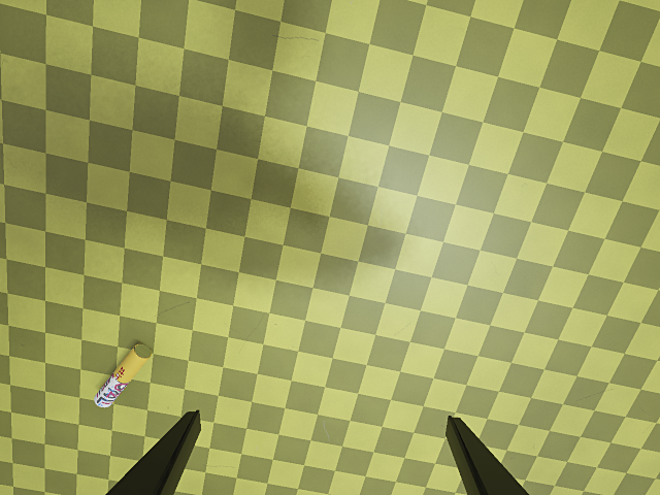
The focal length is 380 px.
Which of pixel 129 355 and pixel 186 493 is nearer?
pixel 129 355

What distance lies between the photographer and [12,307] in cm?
21.2

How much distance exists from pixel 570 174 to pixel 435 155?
6.9cm

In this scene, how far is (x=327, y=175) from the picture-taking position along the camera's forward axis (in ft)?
0.62

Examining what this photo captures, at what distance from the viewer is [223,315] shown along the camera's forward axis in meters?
0.21

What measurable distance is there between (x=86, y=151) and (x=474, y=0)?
19.4 centimetres

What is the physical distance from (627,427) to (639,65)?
0.683 feet

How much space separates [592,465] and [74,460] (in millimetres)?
333

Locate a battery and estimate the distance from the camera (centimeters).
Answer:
(123, 375), 21.3 centimeters

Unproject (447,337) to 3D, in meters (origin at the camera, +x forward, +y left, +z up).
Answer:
(0.217, -0.067, -0.051)

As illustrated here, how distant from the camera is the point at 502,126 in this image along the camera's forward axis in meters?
0.18

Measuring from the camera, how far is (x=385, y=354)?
22.0 centimetres

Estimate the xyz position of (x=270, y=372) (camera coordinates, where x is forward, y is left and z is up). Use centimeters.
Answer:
(22.4, 3.5, -7.4)

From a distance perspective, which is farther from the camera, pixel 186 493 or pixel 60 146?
pixel 186 493

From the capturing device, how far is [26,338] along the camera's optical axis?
0.22 m

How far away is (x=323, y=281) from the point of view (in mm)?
207

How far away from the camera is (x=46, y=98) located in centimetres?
17.9

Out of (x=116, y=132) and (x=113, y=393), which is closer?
(x=116, y=132)
